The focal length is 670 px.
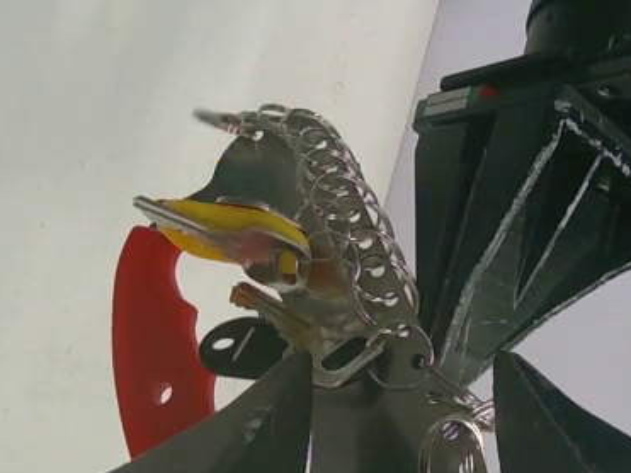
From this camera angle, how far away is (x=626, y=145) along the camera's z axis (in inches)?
7.26

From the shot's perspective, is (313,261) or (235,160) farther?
(235,160)

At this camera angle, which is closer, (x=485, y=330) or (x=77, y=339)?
(x=485, y=330)

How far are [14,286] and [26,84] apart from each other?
10.8cm

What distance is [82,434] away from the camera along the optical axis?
1.480 ft

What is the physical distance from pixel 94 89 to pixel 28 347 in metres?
0.154

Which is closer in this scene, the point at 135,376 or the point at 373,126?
the point at 135,376

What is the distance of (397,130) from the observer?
0.902 meters

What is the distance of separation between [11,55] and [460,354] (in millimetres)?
293

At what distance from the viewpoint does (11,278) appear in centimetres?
38.2

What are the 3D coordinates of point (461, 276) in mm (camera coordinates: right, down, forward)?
(39, 11, 174)

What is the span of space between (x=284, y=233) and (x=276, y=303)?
2.0 centimetres

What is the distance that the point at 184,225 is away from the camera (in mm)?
191

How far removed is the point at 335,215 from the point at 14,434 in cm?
30.0

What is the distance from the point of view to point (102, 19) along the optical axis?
0.411 metres

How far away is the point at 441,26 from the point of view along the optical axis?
949 millimetres

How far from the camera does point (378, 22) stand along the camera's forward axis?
782 mm

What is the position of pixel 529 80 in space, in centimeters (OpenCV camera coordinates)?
(6.1, -4.4, 18.5)

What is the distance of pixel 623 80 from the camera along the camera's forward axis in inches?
6.67

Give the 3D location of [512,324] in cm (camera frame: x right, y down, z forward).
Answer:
(5.6, 2.5, 18.2)

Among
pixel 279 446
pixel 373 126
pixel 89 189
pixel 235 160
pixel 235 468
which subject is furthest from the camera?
pixel 373 126

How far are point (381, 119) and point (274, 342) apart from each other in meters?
0.684

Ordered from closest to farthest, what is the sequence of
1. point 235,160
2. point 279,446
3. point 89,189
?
point 279,446
point 235,160
point 89,189
